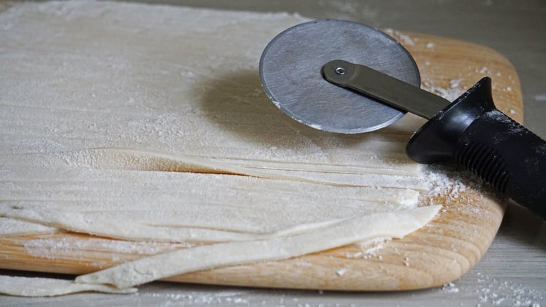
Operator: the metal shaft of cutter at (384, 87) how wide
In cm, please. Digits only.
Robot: 1.3
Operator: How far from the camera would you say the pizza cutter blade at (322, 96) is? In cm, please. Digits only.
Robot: 44.8
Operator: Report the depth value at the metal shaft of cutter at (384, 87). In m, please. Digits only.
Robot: 0.445
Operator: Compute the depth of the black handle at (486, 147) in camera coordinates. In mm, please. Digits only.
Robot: 424
